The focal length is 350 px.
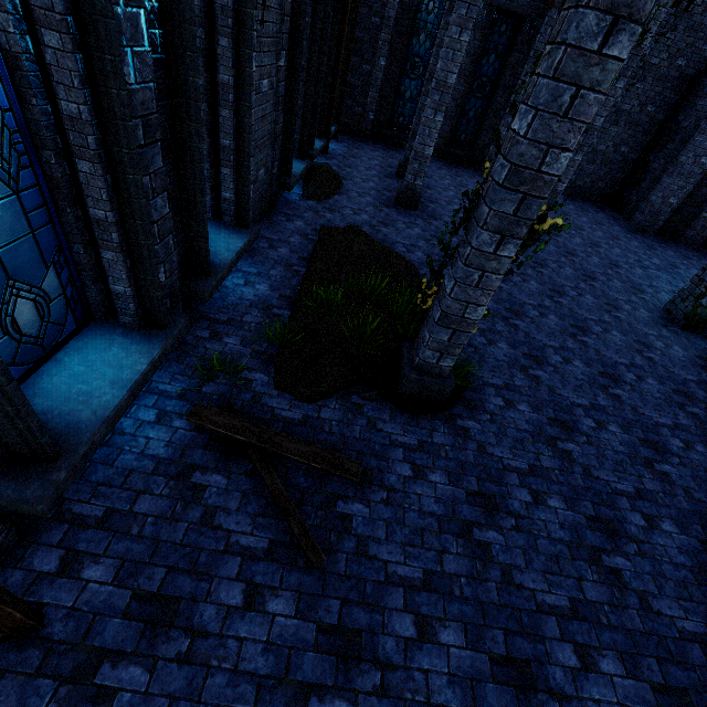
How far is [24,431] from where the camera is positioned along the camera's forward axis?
8.24 ft

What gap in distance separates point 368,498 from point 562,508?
95.1 inches

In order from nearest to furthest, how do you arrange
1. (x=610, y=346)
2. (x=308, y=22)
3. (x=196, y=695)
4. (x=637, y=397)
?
(x=196, y=695)
(x=637, y=397)
(x=610, y=346)
(x=308, y=22)

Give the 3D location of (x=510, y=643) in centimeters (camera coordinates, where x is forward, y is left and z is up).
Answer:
(313, -139, -257)

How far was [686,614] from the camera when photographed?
365cm

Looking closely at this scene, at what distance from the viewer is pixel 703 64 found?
1388 centimetres

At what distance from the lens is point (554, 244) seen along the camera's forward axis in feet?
37.5

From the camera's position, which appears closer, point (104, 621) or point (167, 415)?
point (104, 621)

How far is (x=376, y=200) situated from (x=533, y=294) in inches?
214

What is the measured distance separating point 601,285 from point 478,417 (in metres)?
7.41

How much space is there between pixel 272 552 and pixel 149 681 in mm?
1128

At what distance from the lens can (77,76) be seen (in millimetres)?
2475

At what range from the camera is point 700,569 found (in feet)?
13.3

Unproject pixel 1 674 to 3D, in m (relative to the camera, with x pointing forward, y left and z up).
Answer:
(2.37, 2.36, -2.15)

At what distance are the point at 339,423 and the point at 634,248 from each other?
14.6 meters

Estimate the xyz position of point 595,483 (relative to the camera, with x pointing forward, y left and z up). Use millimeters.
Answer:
(4648, -3189, -1707)

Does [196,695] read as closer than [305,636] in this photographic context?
Yes

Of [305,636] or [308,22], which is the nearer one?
[305,636]

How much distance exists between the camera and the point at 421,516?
12.5ft

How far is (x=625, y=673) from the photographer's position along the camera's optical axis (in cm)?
315

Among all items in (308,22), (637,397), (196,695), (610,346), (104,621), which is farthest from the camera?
(308,22)

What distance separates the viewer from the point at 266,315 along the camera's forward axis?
225 inches

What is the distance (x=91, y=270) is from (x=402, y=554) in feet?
13.7
